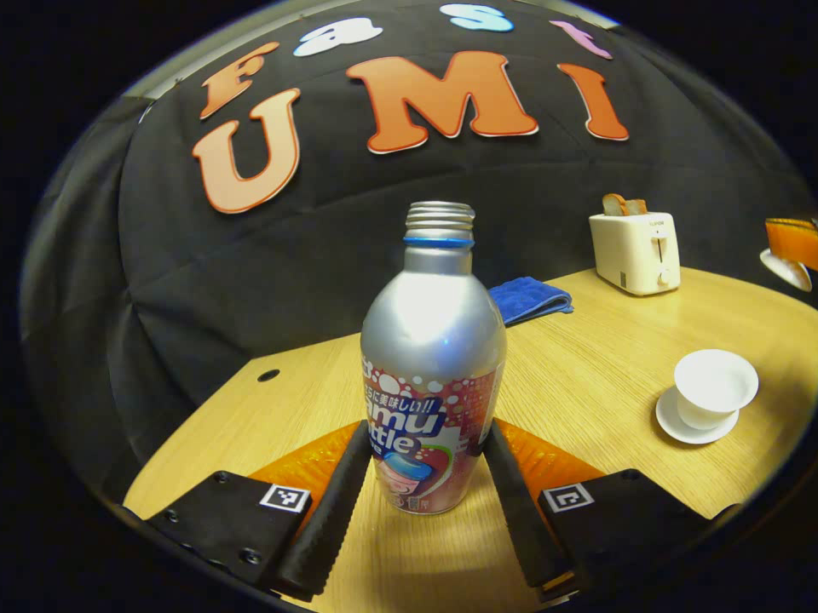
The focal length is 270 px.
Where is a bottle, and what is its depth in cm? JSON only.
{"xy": [434, 326], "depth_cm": 8.6}
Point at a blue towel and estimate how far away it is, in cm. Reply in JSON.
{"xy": [525, 299], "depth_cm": 45.9}
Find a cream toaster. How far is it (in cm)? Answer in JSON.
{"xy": [635, 243], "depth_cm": 34.6}
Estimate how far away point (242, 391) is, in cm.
41.1
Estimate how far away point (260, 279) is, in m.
0.501
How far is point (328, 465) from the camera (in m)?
0.091
